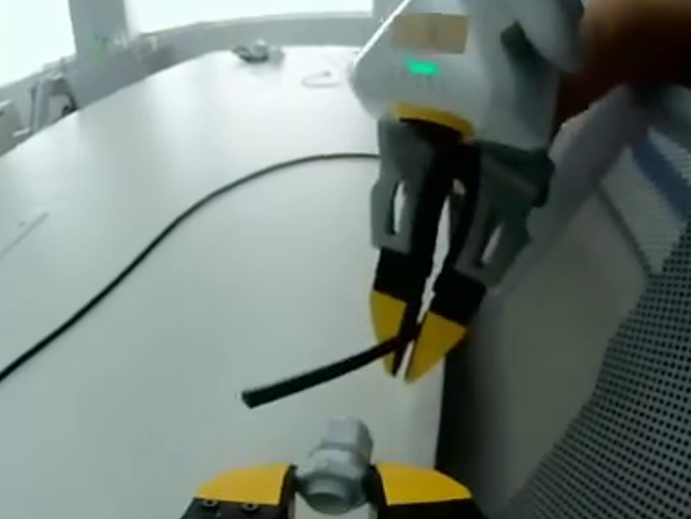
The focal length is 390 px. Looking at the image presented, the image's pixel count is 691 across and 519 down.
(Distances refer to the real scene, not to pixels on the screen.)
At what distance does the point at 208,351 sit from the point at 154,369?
0.04 metres

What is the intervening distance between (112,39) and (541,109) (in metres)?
2.96

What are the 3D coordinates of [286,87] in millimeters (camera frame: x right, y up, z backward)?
(-152, 465, -961)

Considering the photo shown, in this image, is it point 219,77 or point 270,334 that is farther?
point 219,77

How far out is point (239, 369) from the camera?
10.42 inches

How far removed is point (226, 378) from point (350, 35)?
2199 mm

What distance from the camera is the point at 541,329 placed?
8.94 inches

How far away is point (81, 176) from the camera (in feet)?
1.84

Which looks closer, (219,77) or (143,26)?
(219,77)

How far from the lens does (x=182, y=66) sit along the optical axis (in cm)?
150.5

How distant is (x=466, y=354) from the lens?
29.0 centimetres

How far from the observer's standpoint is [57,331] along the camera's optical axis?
0.28 m

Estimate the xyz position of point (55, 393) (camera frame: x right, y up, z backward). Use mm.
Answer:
(-232, -103, -233)

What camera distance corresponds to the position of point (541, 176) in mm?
147

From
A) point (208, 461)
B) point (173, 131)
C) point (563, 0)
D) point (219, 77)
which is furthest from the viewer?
point (219, 77)

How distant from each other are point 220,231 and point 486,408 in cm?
31.6

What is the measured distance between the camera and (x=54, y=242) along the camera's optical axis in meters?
0.40

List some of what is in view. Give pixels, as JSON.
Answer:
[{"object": "cable gland", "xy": [338, 461]}]
